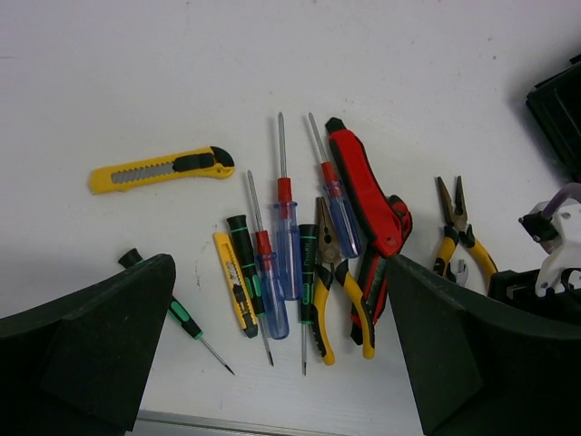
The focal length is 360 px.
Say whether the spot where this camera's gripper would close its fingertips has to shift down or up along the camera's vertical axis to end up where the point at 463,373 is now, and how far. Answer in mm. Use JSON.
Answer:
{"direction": "down", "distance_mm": 19}

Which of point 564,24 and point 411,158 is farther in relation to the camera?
point 564,24

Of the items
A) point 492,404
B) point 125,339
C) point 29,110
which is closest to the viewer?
point 492,404

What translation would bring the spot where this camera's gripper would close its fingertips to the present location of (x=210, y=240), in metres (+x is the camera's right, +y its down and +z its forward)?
(-0.071, 0.000, 0.181)

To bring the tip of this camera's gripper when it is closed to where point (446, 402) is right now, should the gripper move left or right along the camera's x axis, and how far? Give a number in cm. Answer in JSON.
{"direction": "right", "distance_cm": 4.6}

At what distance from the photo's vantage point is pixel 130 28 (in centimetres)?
33.8

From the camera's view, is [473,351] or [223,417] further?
[223,417]

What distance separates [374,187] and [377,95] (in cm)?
12.2

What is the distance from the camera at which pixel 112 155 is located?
12.44 inches

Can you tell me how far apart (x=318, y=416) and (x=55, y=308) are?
311 millimetres

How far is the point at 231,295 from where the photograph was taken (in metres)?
0.330

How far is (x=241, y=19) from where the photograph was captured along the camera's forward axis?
373mm

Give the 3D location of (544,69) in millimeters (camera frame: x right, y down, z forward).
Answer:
(357, -218, 498)

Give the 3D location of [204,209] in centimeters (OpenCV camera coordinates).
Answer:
(-8.3, -1.3, 33.3)

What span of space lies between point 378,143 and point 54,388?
0.377 meters

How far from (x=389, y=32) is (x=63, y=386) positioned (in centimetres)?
47.3

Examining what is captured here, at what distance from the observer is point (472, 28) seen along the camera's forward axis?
0.471 m

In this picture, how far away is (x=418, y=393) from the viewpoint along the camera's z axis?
11.3 centimetres

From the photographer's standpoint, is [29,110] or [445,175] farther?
[445,175]

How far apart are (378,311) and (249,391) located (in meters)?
0.145

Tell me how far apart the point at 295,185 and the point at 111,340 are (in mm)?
278

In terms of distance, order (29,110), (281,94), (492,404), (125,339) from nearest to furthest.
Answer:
(492,404) → (125,339) → (29,110) → (281,94)

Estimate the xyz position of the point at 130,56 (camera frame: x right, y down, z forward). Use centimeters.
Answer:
(-15.4, -15.8, 33.3)

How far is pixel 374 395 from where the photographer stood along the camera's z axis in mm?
358

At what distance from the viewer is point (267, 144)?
1.186ft

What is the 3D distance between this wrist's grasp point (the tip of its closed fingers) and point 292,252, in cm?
18.8

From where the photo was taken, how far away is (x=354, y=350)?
0.358m
